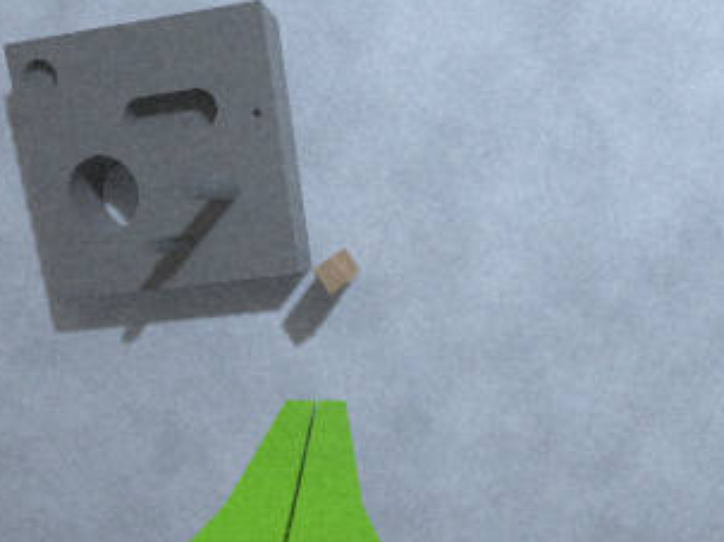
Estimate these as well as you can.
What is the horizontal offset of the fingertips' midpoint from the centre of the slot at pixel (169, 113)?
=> approx. 17 centimetres
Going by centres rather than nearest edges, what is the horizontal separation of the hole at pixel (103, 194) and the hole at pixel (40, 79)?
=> approx. 8 centimetres
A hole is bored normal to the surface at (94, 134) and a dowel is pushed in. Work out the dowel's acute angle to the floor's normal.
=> approx. 0 degrees
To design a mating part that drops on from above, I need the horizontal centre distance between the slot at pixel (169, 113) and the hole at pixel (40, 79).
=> approx. 9 centimetres
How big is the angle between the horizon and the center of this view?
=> approx. 80 degrees
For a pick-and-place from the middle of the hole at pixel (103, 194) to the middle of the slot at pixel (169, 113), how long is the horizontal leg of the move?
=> approx. 7 centimetres
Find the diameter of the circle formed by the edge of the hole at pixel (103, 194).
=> approx. 5 centimetres
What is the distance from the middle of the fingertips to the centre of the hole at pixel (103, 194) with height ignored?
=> approx. 19 centimetres
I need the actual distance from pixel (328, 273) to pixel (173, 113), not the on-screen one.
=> approx. 15 centimetres
